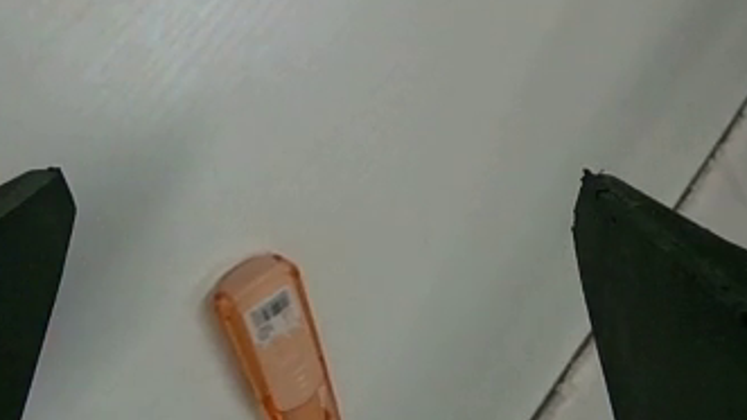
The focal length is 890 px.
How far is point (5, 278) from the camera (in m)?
0.12
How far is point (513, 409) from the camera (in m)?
0.36
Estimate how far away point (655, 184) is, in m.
0.39
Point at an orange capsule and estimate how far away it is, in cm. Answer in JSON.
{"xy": [278, 366], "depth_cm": 26.8}
